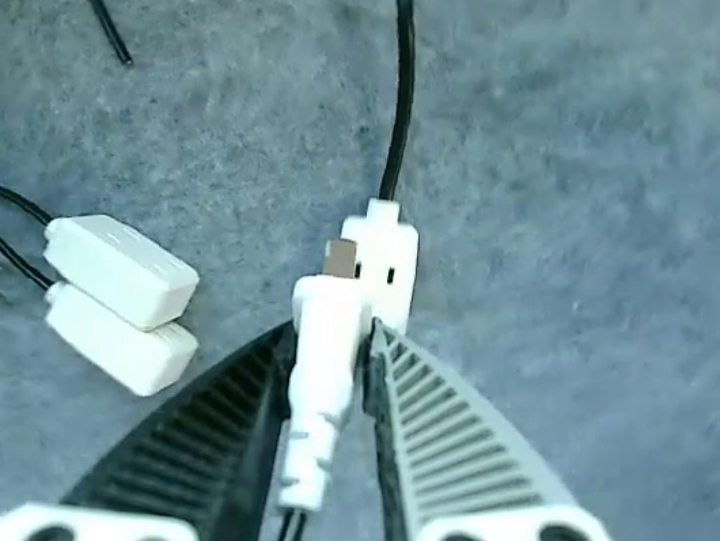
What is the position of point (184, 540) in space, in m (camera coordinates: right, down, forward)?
(-0.020, 0.031, 0.072)

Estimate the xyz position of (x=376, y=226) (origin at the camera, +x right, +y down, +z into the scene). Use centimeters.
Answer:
(0.6, -1.5, 21.4)

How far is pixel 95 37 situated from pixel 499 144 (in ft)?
0.507

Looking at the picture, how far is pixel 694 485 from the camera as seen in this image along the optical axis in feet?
0.822

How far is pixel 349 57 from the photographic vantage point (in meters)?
0.224

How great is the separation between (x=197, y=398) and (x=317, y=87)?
152 millimetres

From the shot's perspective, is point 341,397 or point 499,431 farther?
point 341,397

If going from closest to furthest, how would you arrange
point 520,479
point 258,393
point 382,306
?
1. point 520,479
2. point 258,393
3. point 382,306

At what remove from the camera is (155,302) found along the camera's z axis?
21.2cm

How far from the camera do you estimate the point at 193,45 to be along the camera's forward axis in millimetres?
223

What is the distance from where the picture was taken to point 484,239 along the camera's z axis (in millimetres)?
234

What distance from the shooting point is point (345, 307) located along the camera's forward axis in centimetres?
12.3

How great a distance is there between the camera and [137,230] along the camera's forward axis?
0.763 feet

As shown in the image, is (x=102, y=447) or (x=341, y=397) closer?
(x=341, y=397)

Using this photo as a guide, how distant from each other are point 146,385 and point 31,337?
0.203 feet

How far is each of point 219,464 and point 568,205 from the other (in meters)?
0.180

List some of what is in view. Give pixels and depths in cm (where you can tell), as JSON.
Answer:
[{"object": "small white outlet socket", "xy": [390, 263], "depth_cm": 21.5}, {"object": "white plug", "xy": [321, 385], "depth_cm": 11.7}, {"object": "black cord", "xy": [401, 80]}]

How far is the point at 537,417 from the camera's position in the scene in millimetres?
245
